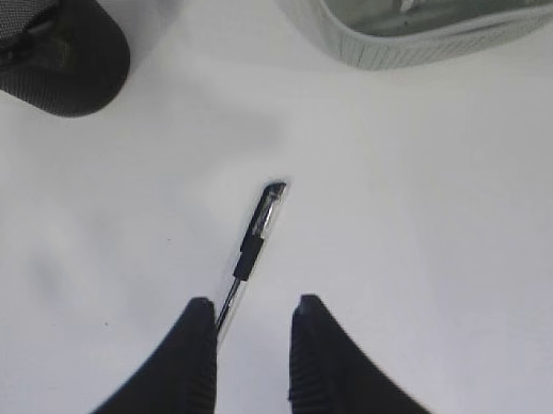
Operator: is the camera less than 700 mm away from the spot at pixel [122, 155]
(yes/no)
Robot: yes
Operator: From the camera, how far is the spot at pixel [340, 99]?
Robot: About 343 mm from the camera.
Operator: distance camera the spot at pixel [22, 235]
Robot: Looks like 350 mm.
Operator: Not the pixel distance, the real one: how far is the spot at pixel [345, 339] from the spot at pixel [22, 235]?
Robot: Around 313 mm.
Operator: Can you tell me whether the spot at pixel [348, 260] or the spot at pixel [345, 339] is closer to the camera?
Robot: the spot at pixel [345, 339]
